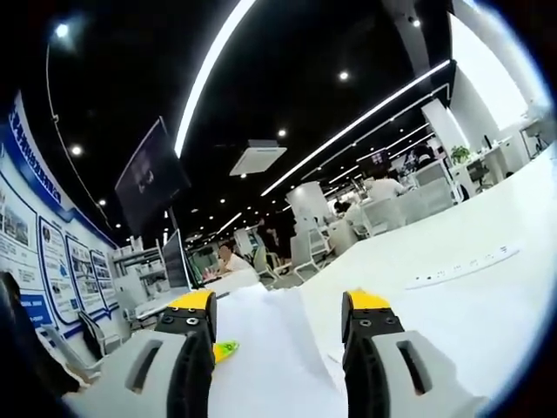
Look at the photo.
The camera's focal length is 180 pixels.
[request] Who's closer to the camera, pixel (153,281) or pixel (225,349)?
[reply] pixel (225,349)
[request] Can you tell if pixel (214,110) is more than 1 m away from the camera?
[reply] yes
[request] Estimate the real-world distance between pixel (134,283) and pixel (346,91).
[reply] 6.29 m
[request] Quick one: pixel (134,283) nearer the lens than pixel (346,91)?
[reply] no
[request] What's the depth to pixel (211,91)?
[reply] 1.95 m
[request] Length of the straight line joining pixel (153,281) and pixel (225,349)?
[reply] 5.12 m
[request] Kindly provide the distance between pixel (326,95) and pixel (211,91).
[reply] 2.00 m
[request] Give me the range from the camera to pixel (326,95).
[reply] 2.75 m
